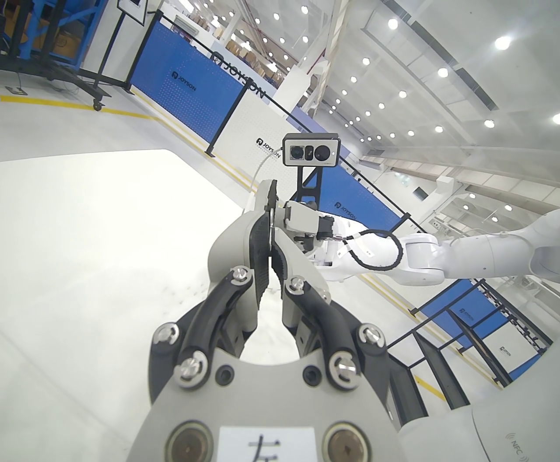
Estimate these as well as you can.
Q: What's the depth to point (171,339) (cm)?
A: 6.7 centimetres
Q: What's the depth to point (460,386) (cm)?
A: 143.9 centimetres
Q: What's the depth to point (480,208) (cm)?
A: 470.1 centimetres
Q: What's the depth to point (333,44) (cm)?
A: 448.7 centimetres
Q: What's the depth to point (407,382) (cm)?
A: 177.9 centimetres
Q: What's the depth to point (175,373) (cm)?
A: 5.6 centimetres
